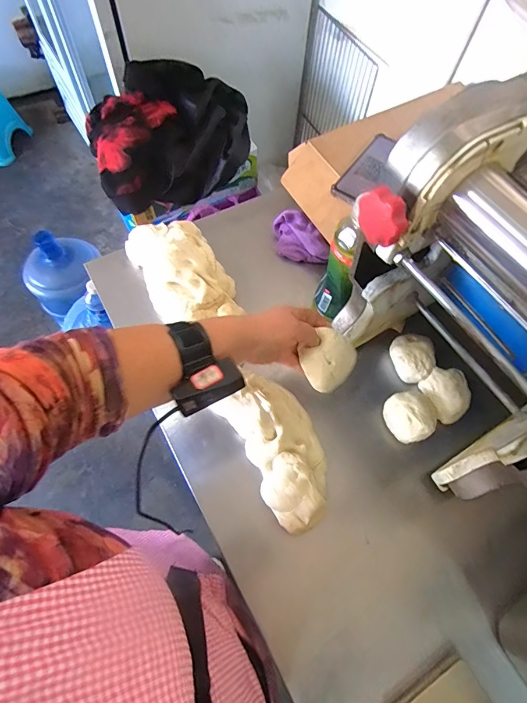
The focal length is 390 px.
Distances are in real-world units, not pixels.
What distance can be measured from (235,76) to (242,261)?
723 mm

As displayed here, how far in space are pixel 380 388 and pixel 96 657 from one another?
1.580 feet

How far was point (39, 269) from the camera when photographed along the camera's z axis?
3.835 feet

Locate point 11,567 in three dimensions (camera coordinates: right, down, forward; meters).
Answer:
(-0.118, 0.101, 0.181)

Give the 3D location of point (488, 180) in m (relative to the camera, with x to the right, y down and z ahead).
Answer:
(0.184, -0.140, 0.315)

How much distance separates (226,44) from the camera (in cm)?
99.6

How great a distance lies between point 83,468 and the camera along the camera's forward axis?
1.23 metres

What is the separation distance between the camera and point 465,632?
46.0cm

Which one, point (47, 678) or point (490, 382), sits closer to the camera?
point (47, 678)

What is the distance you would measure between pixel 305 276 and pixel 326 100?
0.81 metres

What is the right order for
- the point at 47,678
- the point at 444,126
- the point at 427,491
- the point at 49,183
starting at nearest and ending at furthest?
the point at 47,678, the point at 444,126, the point at 427,491, the point at 49,183

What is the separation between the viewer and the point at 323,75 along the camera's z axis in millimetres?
1130

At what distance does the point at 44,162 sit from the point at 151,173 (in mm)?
1328

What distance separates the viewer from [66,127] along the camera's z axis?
6.329 feet

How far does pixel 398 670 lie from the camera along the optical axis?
0.44 metres

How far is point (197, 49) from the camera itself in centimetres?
96.7

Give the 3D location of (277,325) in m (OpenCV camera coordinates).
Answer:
(0.015, -0.029, 0.434)

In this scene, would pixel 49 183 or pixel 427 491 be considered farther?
pixel 49 183

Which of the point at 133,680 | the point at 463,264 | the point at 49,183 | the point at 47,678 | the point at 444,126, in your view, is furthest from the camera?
the point at 49,183

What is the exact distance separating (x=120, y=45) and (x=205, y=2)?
0.23 meters

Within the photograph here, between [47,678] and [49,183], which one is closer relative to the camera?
[47,678]

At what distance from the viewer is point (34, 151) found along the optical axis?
185.8 cm

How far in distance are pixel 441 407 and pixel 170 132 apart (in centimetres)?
81.2
